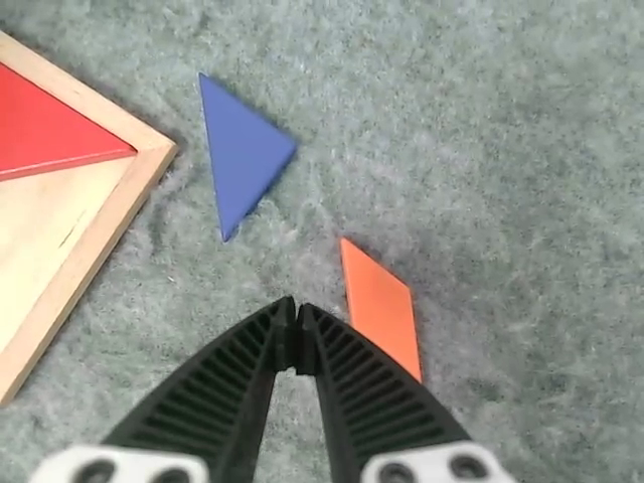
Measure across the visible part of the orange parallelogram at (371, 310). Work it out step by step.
True span ≈ 2.6 cm
Edges: (349, 314), (412, 305)
Apparent span = √((412 − 349)² + (314 − 305)²) = 64 px
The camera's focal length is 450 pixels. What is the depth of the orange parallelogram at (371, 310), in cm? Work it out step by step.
Depth = focal length × true span / apparent span = 450 × 2.6 / 64 = 18.3 cm
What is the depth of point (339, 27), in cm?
19.5
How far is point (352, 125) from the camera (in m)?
0.193
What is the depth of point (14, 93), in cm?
17.1
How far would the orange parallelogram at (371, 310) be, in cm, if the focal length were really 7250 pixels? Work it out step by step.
Depth = focal length × true span / apparent span = 7250 × 2.6 / 64 = 294.5 cm
